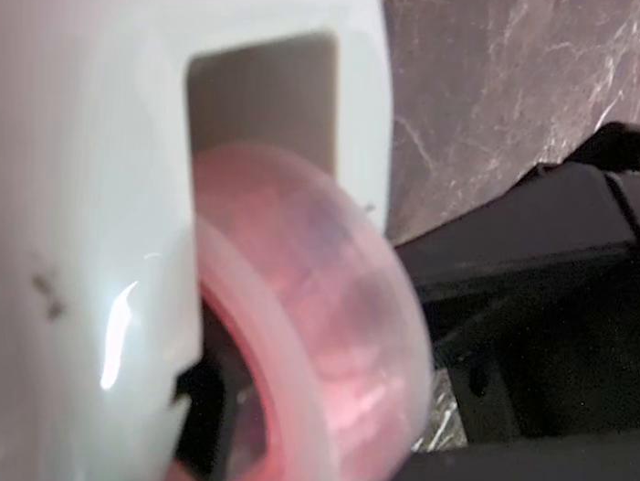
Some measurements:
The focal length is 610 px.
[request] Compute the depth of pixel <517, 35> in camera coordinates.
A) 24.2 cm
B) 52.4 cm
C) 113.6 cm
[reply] A) 24.2 cm
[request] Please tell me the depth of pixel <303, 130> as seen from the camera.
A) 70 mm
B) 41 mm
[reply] A) 70 mm
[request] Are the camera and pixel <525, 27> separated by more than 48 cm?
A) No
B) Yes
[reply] A) No
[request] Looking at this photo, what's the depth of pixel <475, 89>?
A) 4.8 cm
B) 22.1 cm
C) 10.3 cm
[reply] B) 22.1 cm
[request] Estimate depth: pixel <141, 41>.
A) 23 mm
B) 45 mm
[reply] B) 45 mm
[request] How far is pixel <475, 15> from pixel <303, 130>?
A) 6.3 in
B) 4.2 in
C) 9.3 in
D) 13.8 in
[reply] A) 6.3 in
